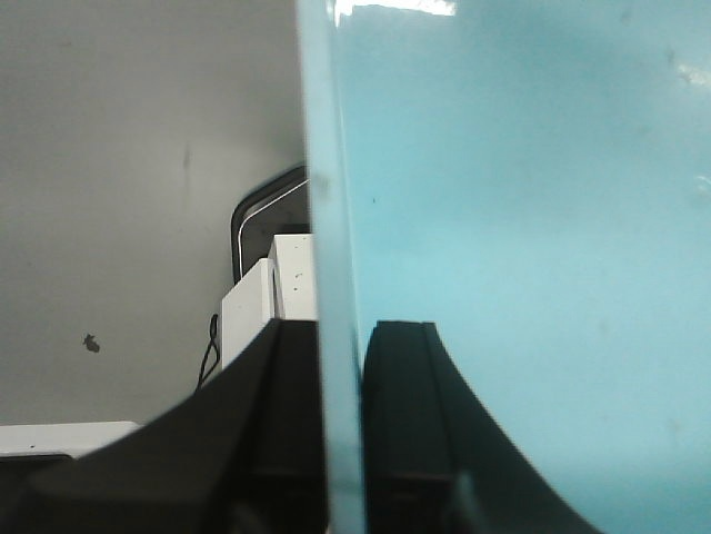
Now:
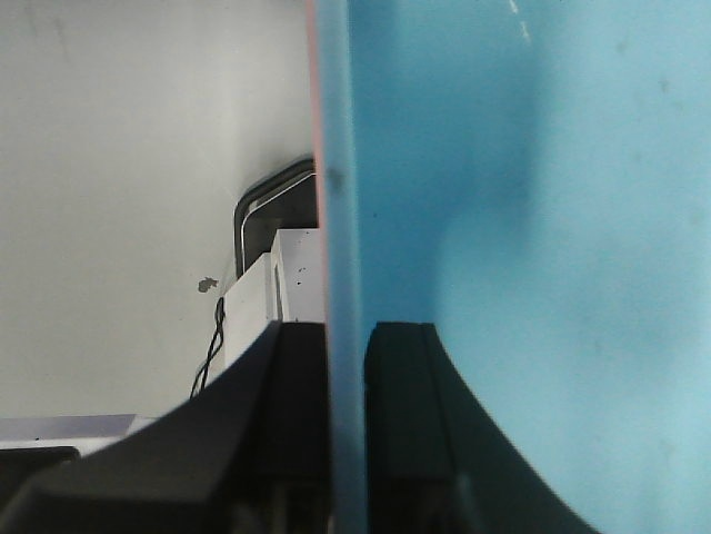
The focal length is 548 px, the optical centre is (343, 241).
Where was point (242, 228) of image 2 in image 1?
[239, 233]
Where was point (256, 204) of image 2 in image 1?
[253, 209]
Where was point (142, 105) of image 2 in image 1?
[141, 114]
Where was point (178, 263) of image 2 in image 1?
[175, 270]
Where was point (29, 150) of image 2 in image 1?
[28, 159]
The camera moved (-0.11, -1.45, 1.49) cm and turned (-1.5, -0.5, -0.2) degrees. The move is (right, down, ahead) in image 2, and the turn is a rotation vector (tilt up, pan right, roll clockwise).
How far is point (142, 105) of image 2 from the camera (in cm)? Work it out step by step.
Same point in image 1: (141, 114)
Lens distortion: small
With the camera's turn undone = (141, 114) rotated by (1.5, 0.5, 0.2) degrees = (146, 99)
Parallax in y = 99 - 105 = -6 px, too small to triangulate
Estimated depth ≈ 92.7 cm
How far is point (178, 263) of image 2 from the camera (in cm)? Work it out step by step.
Same point in image 1: (175, 270)
Lens distortion: small
With the camera's turn undone = (175, 270) rotated by (1.5, 0.5, 0.2) degrees = (180, 255)
Parallax in y = 255 - 263 = -8 px, too small to triangulate
Estimated depth ≈ 104.6 cm
